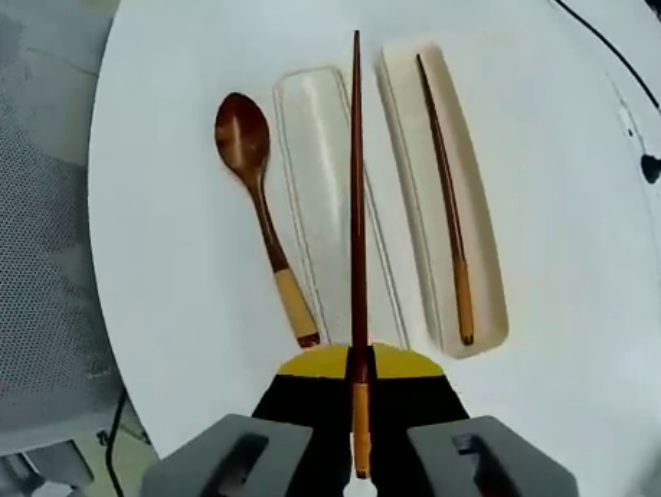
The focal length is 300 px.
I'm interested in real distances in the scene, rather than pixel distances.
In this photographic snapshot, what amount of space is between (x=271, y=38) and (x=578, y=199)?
32.2 centimetres

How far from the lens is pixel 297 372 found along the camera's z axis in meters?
0.10

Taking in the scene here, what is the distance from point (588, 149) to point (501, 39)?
0.486 ft

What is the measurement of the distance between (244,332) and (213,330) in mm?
23

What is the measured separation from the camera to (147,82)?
21.6 centimetres

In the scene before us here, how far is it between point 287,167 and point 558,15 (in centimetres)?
42.0

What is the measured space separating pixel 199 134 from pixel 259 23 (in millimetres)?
123

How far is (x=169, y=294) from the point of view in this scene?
0.20 meters

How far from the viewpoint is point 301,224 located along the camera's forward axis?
0.21 meters

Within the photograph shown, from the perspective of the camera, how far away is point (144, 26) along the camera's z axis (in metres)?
0.22

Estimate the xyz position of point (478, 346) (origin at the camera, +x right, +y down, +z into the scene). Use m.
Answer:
(0.103, 0.073, 0.191)

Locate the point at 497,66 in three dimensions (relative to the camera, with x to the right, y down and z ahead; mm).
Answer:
(159, -170, 220)

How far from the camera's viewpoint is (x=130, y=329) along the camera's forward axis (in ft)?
0.67

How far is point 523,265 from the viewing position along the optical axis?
8.27 inches

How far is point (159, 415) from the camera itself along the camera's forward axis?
199 millimetres

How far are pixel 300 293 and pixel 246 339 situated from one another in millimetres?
53

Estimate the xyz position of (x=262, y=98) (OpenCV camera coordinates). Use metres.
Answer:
(-0.055, -0.116, 0.215)

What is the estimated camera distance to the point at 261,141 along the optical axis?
20.1 cm
